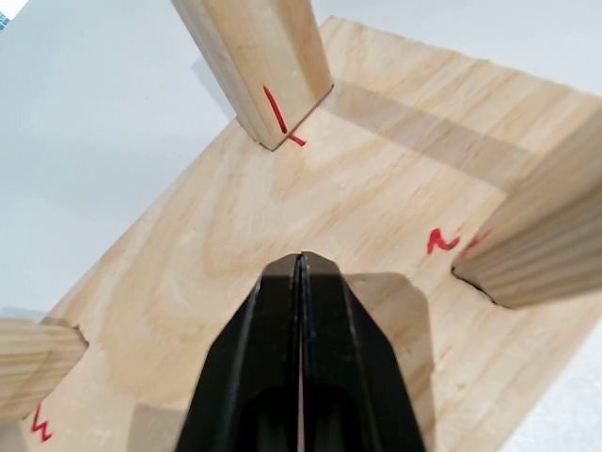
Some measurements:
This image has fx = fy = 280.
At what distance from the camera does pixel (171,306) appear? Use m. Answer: Maybe 0.121 meters.
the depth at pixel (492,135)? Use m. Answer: Looks like 0.110 meters.
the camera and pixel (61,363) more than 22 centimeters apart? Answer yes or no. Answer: No
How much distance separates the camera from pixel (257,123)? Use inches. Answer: Close to 5.1 inches.
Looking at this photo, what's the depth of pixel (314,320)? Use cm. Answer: 6.4 centimeters.
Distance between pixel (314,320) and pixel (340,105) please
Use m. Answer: They're about 0.111 meters apart.
